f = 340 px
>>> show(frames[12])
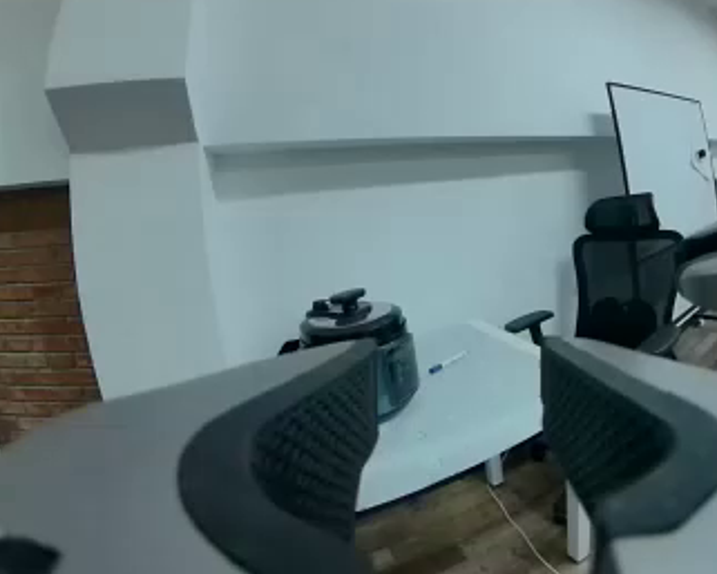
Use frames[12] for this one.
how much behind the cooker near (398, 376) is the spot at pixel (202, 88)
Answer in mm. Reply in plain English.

Behind the cooker near (398, 376), at a greater camera distance, sits the spot at pixel (202, 88), by 157 millimetres.

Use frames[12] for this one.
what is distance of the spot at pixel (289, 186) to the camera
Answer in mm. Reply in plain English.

The image puts the spot at pixel (289, 186) at a depth of 1168 millimetres.

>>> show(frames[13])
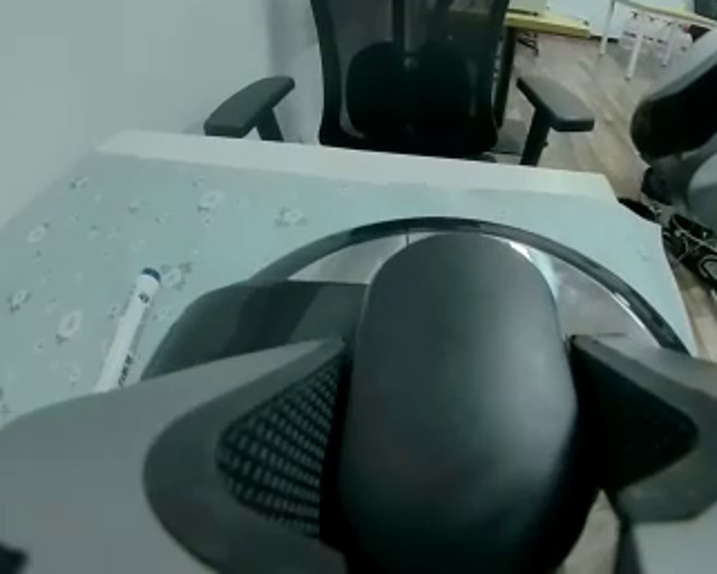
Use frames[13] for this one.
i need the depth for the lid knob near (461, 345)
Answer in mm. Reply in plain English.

From where the picture was taken, the lid knob near (461, 345) is about 87 millimetres away.

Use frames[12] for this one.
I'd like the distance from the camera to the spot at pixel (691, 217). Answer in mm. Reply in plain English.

From where the picture was taken, the spot at pixel (691, 217) is about 1312 millimetres away.

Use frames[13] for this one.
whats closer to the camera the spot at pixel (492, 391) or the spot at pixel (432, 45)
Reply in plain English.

Depth-wise, of the spot at pixel (492, 391) and the spot at pixel (432, 45), the nearer is the spot at pixel (492, 391).

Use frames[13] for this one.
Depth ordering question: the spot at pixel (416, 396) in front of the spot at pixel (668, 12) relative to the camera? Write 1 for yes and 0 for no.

1

